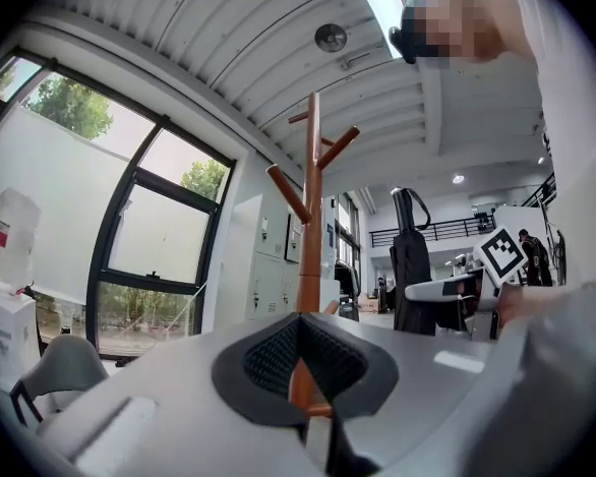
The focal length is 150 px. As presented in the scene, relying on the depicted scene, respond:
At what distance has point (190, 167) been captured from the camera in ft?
4.378

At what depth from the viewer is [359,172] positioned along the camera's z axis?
208.0 centimetres

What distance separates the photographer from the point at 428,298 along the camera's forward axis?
0.159 meters

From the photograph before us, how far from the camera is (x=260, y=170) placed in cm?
176.6

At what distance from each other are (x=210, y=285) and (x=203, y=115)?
163.8 cm

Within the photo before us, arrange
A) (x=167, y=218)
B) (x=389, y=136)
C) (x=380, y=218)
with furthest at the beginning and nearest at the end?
(x=380, y=218)
(x=389, y=136)
(x=167, y=218)

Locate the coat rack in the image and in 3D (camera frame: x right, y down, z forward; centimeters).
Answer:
[310, 215], at (1.9, -3.5, 22.3)

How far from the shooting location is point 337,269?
10.971 ft

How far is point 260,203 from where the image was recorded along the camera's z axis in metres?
1.094

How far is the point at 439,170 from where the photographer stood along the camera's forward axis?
1385 mm

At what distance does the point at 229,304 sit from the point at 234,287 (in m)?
0.142

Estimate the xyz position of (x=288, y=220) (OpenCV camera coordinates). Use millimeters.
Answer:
(-85, -161, 1338)

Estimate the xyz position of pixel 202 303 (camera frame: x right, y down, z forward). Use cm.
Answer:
(-91.7, 62.4, 128.4)

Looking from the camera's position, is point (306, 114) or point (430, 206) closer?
point (306, 114)

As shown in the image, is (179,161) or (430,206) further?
(430,206)

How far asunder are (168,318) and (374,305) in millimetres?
5488

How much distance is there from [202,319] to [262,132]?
2173 mm

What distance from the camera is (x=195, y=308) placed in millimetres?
1262
